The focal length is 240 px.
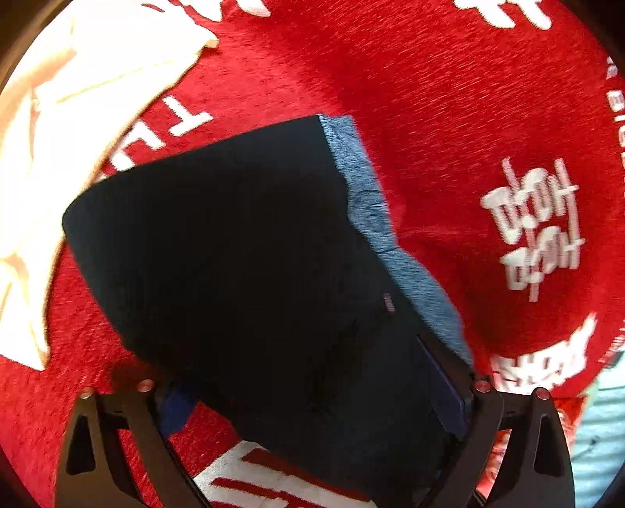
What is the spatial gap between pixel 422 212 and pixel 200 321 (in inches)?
9.66

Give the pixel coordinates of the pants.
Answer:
(234, 254)

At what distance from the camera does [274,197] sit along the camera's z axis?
0.121 m

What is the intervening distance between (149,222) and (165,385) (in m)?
0.067

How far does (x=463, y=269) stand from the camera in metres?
0.275

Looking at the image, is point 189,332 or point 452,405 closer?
point 452,405

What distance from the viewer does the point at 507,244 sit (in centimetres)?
21.1

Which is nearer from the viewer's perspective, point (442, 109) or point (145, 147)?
point (145, 147)

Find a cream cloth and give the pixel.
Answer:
(59, 117)

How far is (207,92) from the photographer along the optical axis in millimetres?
113

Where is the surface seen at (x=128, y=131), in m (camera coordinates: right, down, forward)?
(-0.093, -0.067, 0.079)

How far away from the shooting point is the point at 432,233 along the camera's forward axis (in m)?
0.258

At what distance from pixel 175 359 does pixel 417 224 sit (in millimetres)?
266

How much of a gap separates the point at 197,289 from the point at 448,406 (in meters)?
0.113

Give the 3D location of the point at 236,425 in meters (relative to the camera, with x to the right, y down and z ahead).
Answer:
(-0.041, 0.084, 0.103)

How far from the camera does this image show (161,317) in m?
0.087

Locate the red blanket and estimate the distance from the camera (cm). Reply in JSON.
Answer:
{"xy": [430, 117], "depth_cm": 16.7}

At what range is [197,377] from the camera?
92 millimetres

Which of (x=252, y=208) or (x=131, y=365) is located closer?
(x=131, y=365)

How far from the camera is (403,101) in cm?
16.6
